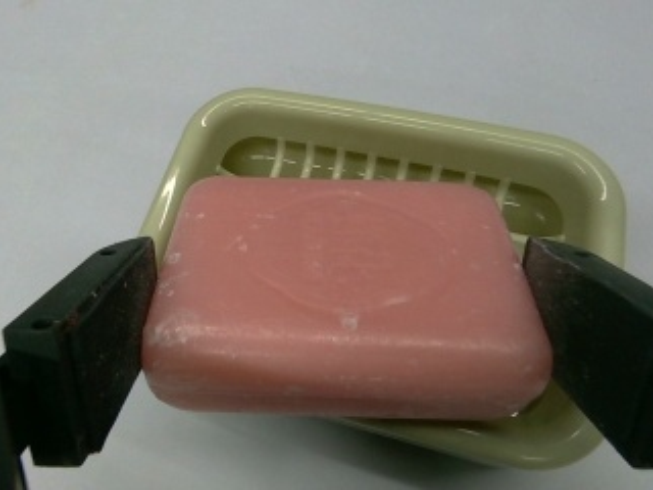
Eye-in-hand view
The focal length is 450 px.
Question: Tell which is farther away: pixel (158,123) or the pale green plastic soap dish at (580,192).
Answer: Pixel (158,123).

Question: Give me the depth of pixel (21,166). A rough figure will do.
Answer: Roughly 17 centimetres.

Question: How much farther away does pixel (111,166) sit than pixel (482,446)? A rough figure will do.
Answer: Roughly 7 centimetres.

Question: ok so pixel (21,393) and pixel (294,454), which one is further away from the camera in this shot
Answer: Pixel (294,454).

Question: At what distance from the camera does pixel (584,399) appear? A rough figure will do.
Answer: Roughly 8 centimetres.

